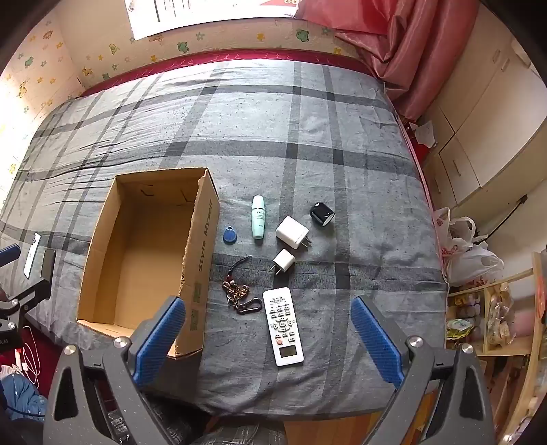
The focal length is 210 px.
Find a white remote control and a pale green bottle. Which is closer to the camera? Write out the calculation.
White remote control: pixel (283, 327), depth ≈ 32.6 cm
Pale green bottle: pixel (258, 216), depth ≈ 39.6 cm
Depths: 32.6 < 39.6
Closer: white remote control
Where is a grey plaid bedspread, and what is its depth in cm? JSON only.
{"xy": [308, 137], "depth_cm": 49.7}
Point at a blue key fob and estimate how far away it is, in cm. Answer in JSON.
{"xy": [230, 233], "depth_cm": 40.0}
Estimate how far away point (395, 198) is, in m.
0.424
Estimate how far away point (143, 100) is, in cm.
59.3
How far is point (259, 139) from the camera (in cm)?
49.3
